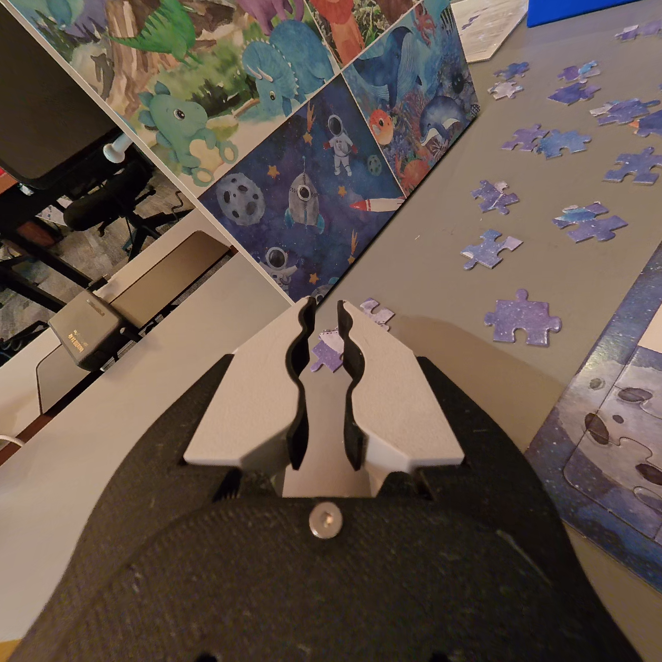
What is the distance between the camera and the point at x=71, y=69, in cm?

13.5 cm

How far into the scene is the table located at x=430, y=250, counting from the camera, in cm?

22.4 cm

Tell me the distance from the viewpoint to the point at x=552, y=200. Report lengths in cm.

21.0 cm

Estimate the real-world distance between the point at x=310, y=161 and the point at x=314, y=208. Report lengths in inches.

1.3 in

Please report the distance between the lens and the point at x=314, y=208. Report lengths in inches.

8.4 in

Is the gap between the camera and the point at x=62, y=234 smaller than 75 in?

no

